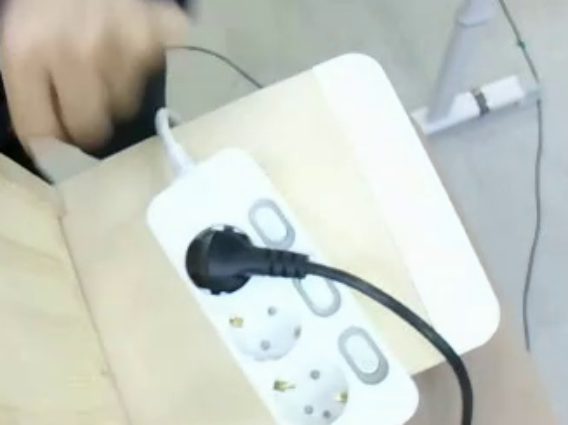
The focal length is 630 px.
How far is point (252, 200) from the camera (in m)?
0.332
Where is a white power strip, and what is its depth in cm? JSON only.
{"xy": [304, 342], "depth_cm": 31.9}
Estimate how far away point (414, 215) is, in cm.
36.5
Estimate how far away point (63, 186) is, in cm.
38.3
